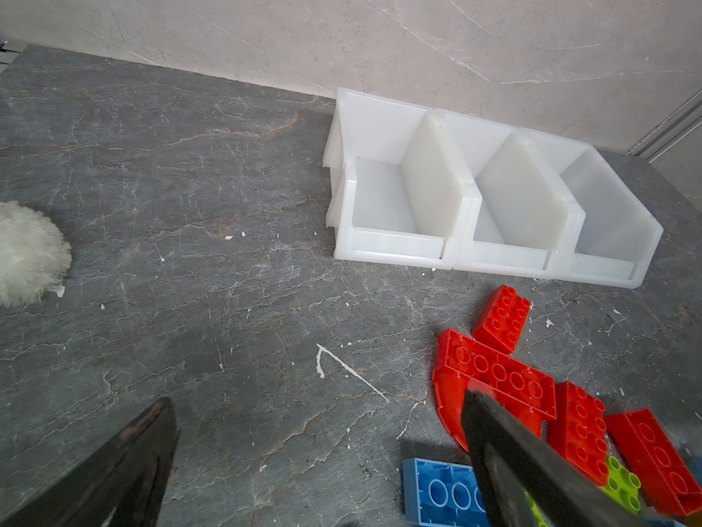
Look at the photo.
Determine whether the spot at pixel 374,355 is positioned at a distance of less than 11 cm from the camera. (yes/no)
no

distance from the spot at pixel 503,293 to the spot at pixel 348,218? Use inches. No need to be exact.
Around 7 in.

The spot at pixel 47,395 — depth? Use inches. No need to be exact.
Depth: 7 in.

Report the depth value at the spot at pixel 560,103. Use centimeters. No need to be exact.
The camera is 59 cm from the spot at pixel 560,103.

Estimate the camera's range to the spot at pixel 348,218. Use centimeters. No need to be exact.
Somewhere near 25 cm.

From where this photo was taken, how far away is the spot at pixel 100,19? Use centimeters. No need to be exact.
Roughly 35 cm from the viewpoint.

